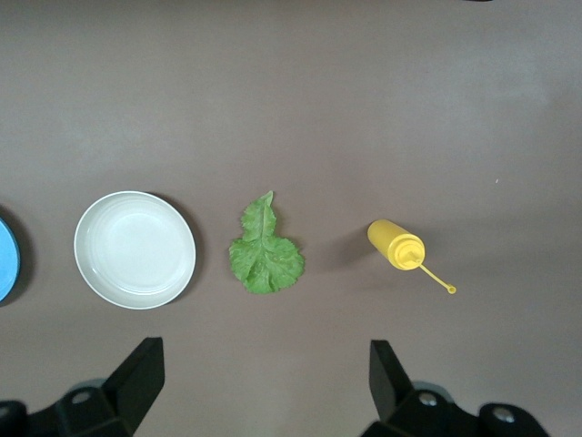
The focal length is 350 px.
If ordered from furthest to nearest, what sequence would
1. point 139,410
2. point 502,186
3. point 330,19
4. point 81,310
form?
point 81,310 → point 502,186 → point 330,19 → point 139,410

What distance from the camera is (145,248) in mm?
586

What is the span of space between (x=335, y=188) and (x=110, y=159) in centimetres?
36.7

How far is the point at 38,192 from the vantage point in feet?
1.90

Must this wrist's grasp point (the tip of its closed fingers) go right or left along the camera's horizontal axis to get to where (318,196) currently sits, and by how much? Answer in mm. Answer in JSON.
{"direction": "right", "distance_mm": 52}

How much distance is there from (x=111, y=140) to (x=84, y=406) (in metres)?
0.55

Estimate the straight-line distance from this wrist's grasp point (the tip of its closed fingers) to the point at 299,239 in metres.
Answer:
0.42

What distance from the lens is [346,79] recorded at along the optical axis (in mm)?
543

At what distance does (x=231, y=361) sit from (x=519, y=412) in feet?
1.95

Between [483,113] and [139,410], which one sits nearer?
[139,410]

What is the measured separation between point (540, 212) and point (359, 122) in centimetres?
33.5

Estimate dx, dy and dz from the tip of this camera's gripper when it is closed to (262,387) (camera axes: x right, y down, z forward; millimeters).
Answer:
(-45, 243, 470)

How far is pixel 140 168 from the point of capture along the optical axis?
1.869 ft

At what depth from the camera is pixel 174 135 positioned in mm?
560

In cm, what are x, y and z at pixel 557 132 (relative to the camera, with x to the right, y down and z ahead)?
(42.0, -13.9, 55.3)

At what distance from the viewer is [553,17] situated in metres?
0.53

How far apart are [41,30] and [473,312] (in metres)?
0.83

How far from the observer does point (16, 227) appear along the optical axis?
588 millimetres

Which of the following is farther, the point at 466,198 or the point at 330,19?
the point at 466,198

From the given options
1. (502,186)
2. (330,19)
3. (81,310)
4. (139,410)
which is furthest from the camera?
(81,310)

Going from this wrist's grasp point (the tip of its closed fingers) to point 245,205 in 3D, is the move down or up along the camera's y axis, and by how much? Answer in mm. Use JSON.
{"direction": "up", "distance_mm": 84}

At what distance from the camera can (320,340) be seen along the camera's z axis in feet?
2.02

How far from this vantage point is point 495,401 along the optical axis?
24.93 inches

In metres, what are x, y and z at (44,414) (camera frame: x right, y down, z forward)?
(-0.076, 0.059, 0.106)

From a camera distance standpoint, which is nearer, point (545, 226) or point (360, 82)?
point (360, 82)

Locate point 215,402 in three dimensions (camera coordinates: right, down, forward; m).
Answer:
(-0.141, 0.335, 0.640)

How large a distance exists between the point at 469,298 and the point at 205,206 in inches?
18.72
